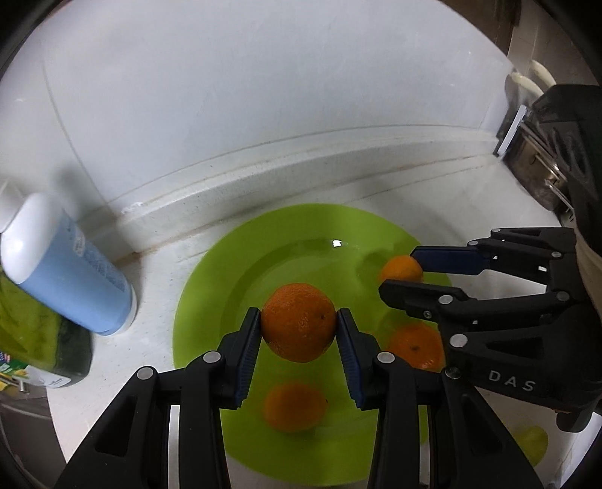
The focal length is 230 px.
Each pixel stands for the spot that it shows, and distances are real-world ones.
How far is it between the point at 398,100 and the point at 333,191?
13.7cm

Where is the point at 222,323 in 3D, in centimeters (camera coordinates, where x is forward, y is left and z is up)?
(15.4, 5.4, -4.9)

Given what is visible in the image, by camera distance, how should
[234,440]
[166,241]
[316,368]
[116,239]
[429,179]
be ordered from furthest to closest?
[429,179] > [166,241] > [116,239] > [316,368] > [234,440]

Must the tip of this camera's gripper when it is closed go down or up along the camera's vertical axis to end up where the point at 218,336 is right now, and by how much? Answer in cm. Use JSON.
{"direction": "down", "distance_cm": 2.2}

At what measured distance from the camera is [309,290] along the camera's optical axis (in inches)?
4.38

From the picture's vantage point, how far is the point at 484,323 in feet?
0.226

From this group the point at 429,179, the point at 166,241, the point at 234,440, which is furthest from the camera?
the point at 429,179

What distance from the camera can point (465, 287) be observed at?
0.616ft

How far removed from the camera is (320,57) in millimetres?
137

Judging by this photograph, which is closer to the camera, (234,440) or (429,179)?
(234,440)

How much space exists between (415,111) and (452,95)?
0.086 meters

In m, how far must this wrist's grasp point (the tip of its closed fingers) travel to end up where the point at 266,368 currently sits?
0.051

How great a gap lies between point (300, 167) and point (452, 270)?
0.530 ft

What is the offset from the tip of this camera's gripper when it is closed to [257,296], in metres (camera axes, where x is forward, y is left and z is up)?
(0.042, 0.031, 0.003)

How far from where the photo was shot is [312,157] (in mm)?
211

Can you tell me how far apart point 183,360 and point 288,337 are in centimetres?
8.7

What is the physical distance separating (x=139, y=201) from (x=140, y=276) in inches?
2.80

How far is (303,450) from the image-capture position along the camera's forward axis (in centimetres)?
10.7

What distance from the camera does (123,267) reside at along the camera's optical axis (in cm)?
18.7

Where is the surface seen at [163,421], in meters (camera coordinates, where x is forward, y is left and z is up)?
(0.055, 0.047, -0.058)

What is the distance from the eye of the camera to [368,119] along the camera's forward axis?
0.212 m

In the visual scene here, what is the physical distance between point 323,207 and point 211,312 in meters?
0.129

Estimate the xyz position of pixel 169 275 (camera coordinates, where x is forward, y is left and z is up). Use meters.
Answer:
(0.186, 0.117, -0.018)

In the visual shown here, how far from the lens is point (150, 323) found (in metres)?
0.161

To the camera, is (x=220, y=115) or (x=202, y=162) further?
(x=202, y=162)

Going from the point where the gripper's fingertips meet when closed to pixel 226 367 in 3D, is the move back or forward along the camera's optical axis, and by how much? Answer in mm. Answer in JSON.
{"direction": "back", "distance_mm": 56}

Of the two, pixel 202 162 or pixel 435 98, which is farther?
pixel 435 98
